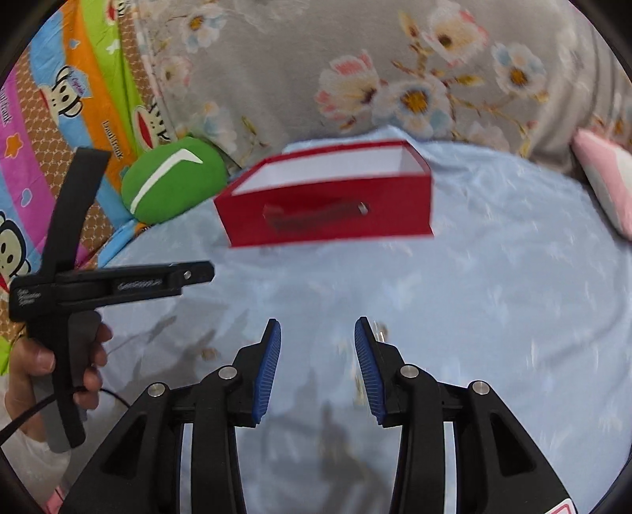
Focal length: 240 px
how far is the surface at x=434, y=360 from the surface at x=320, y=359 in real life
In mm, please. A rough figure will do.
roughly 99 mm
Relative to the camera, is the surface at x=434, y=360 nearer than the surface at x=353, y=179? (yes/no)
yes
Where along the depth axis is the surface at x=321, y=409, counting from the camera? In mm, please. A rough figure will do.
roughly 168 mm
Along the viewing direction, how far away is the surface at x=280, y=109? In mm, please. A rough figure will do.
roughly 583 mm
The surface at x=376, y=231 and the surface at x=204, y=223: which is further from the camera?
the surface at x=204, y=223
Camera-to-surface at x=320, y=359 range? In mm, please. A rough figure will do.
roughly 206 mm
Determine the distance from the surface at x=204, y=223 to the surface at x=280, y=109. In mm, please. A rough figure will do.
roughly 379 mm
